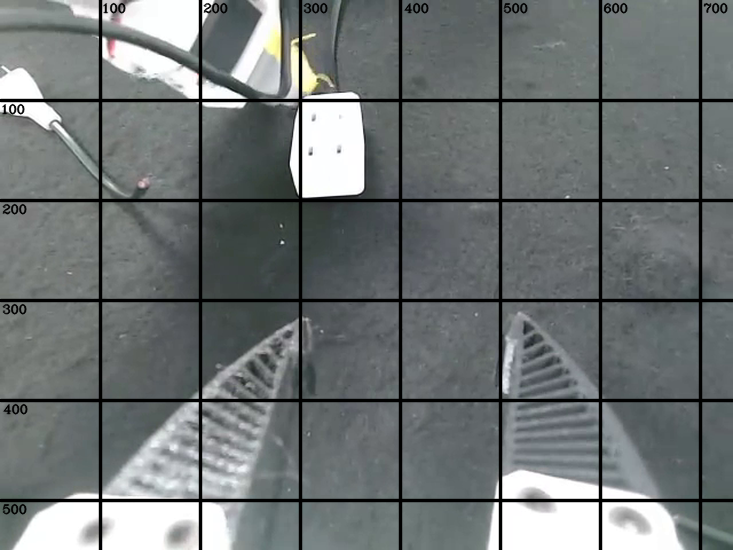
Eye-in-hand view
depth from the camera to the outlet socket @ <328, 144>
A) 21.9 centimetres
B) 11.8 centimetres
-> A
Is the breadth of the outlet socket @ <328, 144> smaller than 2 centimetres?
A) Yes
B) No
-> B
